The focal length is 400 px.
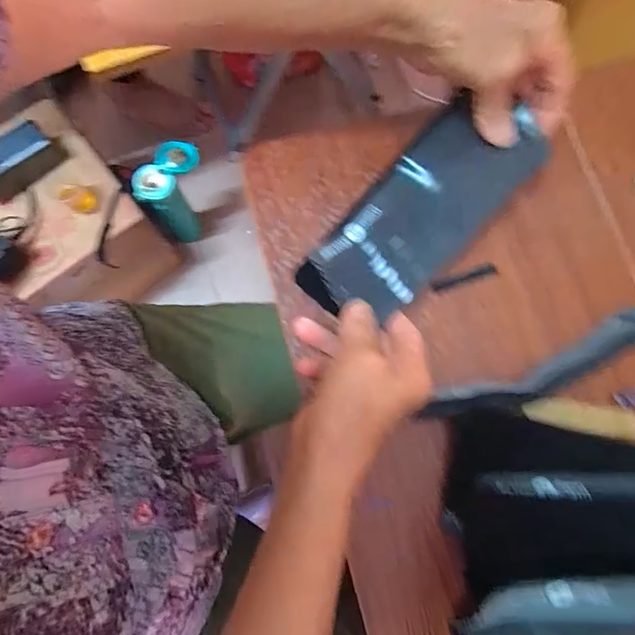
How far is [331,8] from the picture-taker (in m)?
0.236

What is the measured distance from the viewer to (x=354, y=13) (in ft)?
0.784

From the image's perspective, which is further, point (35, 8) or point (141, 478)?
point (141, 478)

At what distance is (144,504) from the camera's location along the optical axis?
10.71 inches

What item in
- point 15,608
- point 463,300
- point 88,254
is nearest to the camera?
point 15,608

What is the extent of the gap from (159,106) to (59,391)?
2.819 feet

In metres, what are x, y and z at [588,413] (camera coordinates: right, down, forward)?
(0.202, 0.071, 0.299)

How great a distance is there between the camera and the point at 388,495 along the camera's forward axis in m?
0.293

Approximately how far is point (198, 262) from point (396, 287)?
665 millimetres

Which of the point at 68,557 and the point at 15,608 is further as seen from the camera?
the point at 68,557

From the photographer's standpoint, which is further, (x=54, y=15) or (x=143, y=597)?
(x=143, y=597)

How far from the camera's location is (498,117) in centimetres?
27.9

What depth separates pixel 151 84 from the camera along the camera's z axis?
85.3 centimetres

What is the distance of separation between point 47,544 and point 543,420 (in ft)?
0.989

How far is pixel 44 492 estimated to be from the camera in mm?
208

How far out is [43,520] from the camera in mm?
205

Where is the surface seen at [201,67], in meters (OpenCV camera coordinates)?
(-0.241, -0.522, 0.837)

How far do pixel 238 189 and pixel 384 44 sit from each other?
2.339ft

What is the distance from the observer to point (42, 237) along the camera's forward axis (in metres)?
0.625

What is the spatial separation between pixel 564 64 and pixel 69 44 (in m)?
0.302

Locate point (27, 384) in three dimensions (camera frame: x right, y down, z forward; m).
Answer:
(-0.153, 0.035, 0.212)

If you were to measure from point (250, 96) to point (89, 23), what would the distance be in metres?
0.758

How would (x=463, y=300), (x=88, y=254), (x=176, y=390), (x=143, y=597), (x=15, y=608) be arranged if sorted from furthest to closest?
1. (x=88, y=254)
2. (x=176, y=390)
3. (x=463, y=300)
4. (x=143, y=597)
5. (x=15, y=608)
